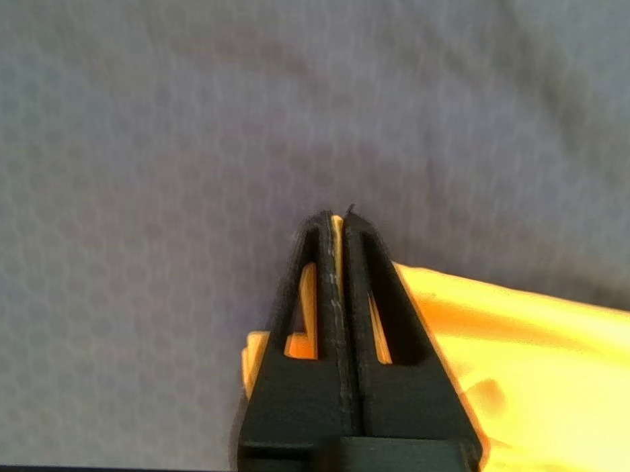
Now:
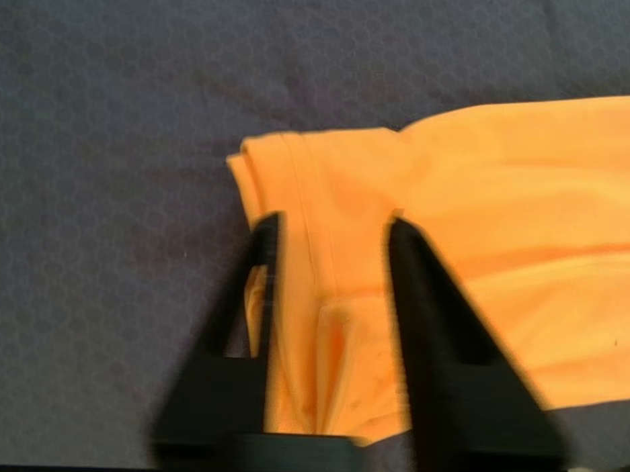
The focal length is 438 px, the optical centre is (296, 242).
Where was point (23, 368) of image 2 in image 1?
out of view
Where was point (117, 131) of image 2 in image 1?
out of view
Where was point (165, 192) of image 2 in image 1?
out of view
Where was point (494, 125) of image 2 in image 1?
out of view
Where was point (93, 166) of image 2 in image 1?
out of view
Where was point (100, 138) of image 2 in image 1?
out of view
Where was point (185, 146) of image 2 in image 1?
out of view
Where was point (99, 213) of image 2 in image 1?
out of view
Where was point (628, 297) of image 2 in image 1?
out of view
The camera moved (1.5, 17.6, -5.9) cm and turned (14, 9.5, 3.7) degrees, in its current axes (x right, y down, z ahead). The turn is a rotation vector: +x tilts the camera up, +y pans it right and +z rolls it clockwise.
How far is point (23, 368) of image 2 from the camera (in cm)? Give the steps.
In image 1: out of view, so can't triangulate
Depth by eye ≈ 17.1 cm
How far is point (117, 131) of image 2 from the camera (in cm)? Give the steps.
In image 1: out of view, so can't triangulate
Depth by eye ≈ 17.4 cm
